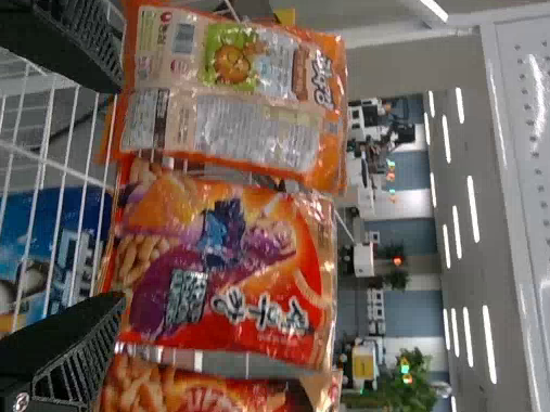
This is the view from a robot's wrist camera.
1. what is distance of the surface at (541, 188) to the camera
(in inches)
14.9
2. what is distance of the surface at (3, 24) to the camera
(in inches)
4.2
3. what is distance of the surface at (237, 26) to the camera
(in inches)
15.1
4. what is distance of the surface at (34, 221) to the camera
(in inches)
16.5
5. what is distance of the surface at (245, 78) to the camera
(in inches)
14.9
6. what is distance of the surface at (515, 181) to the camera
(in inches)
15.1
